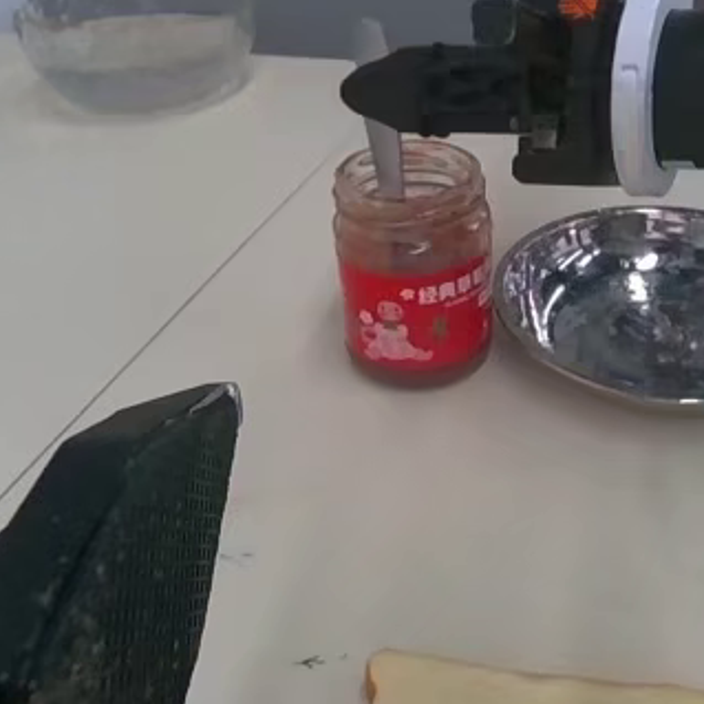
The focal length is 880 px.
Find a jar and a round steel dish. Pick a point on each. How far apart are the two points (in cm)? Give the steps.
Jar: pixel (416, 250), depth ≈ 29.9 cm
Round steel dish: pixel (660, 305), depth ≈ 36.7 cm
Difference across the image ≈ 10.0 cm
Depth difference = 36.7 − 29.9 = 6.8 cm
Total distance = √(difference across the image² + depth difference²) = √(10.0² + 6.8²) = 12.1 cm
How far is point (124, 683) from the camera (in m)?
0.07
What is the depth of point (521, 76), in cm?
25.0
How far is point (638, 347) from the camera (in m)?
0.35
